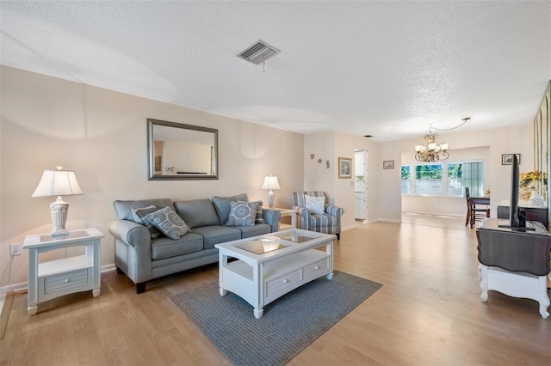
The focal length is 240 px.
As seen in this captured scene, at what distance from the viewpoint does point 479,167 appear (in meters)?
7.38

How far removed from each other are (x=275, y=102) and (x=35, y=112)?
279 cm

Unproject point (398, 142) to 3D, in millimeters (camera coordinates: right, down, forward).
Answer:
(3447, -1149, 6680)

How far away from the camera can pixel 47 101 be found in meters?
2.64

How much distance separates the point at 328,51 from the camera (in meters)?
2.15

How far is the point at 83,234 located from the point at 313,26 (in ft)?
9.50

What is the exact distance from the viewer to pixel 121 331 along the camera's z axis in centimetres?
184

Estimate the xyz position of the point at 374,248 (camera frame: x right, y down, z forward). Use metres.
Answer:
(1.68, 1.11, 4.01)

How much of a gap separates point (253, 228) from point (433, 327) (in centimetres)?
228

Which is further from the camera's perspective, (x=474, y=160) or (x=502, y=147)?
(x=474, y=160)

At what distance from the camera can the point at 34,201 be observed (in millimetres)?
2574

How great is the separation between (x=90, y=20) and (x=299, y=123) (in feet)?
11.6

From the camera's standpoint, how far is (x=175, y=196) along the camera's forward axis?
364 centimetres

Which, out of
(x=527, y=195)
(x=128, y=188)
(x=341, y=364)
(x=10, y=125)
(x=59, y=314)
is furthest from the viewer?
(x=527, y=195)

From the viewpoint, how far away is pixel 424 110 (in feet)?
12.6

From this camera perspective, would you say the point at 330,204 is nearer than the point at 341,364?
No

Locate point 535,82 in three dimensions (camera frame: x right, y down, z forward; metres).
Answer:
(3.09, -1.20, 2.82)

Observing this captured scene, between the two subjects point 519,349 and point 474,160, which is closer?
point 519,349

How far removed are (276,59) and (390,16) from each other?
3.28 ft

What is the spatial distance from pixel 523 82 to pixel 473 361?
10.4 ft

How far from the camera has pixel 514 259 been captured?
2.11 metres

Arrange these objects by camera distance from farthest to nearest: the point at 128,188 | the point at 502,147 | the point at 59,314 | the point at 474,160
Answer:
the point at 474,160 > the point at 502,147 > the point at 128,188 > the point at 59,314

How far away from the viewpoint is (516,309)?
6.93 feet
